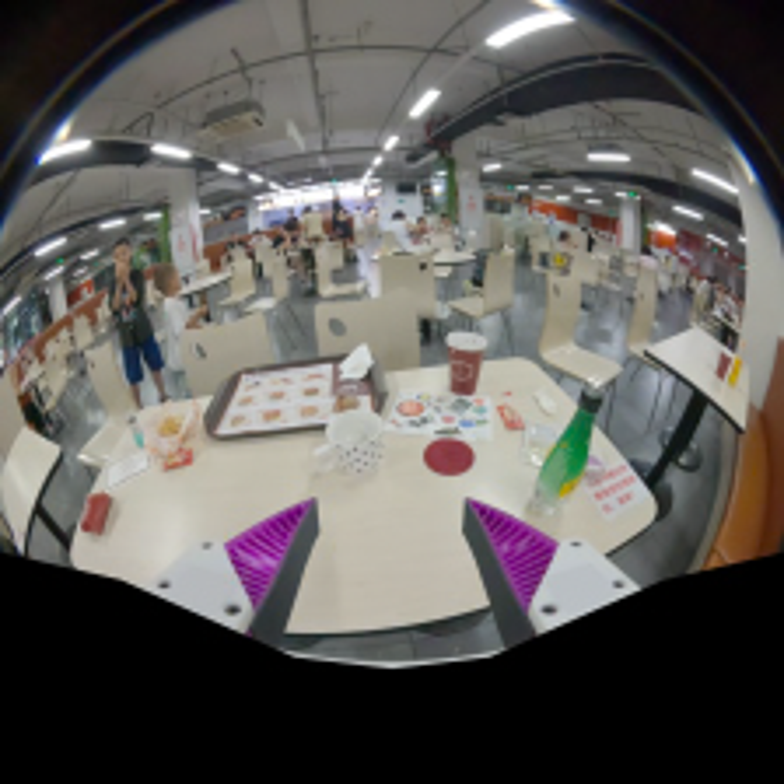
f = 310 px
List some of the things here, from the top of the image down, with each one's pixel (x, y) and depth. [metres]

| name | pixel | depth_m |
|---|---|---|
| beige chair | [274, 267] | 3.117 |
| beige chair | [411, 274] | 1.792 |
| beige chair | [498, 281] | 1.949 |
| beige chair | [243, 281] | 3.284 |
| beige chair | [390, 327] | 1.006 |
| beige chair | [558, 344] | 1.531 |
| red paper cup | [463, 348] | 0.619 |
| beige chair | [211, 355] | 0.903 |
| crumpled white napkin | [355, 365] | 0.762 |
| brown serving tray | [372, 386] | 0.697 |
| red ketchup packet | [509, 418] | 0.601 |
| red round coaster | [449, 456] | 0.522 |
| red ketchup packet | [180, 460] | 0.509 |
| green bottle | [565, 463] | 0.336 |

